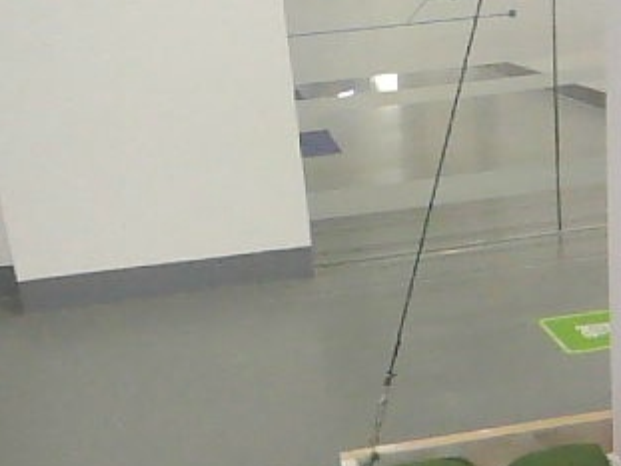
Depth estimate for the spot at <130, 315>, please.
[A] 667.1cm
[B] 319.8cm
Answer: [B] 319.8cm
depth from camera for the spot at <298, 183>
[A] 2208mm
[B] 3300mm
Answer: [B] 3300mm
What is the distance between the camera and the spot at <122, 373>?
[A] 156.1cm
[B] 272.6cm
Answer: [B] 272.6cm
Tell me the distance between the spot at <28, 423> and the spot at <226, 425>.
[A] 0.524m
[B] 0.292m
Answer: [A] 0.524m
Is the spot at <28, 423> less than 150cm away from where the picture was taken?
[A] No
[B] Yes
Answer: [A] No
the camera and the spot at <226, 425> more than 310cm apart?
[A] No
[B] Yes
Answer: [A] No
